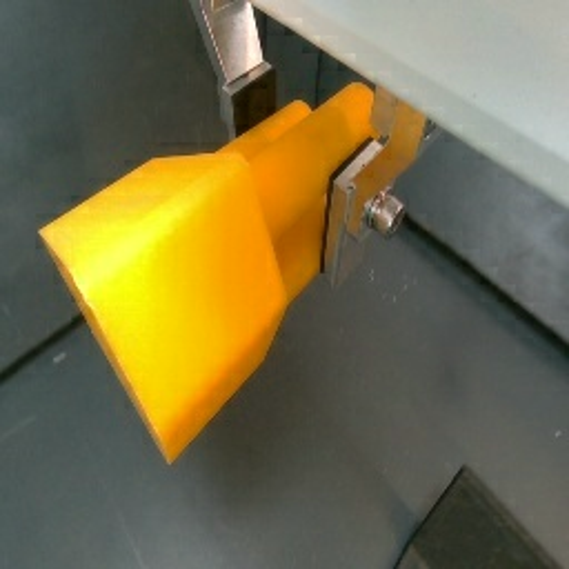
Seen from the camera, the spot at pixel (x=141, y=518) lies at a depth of 7.0 inches.
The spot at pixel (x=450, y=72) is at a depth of 2.5 inches.
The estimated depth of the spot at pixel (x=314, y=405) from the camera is 8.3 inches.
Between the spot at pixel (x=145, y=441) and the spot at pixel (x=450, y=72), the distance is 7.7 inches.
